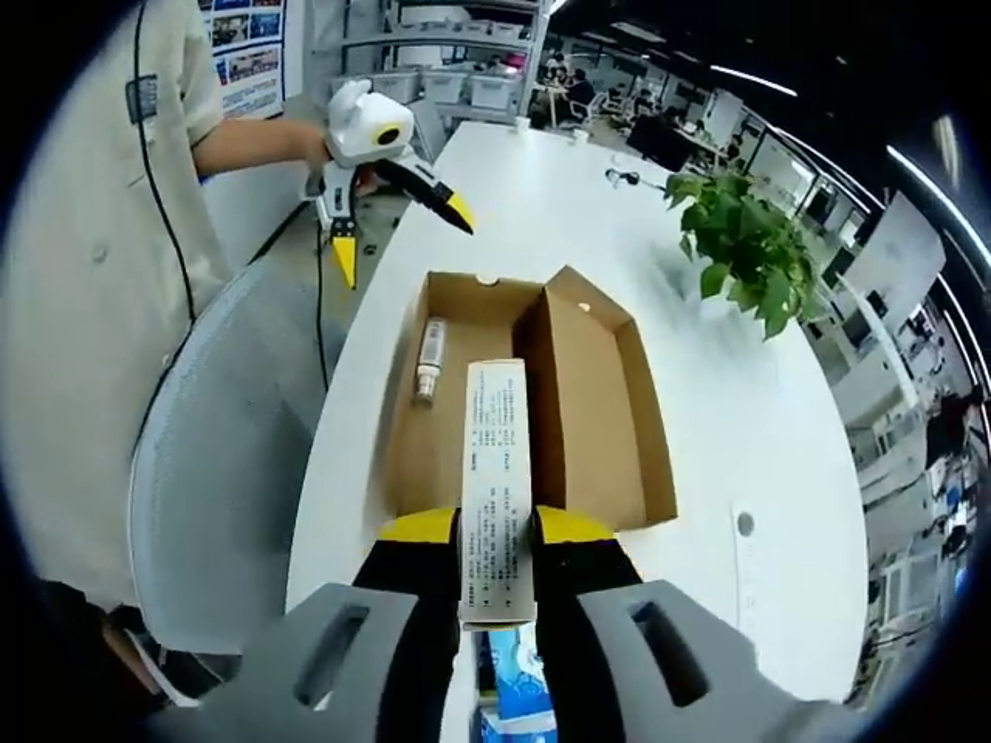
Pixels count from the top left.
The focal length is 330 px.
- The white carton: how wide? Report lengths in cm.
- 2.6 centimeters
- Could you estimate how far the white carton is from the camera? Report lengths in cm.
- 11.7 centimeters
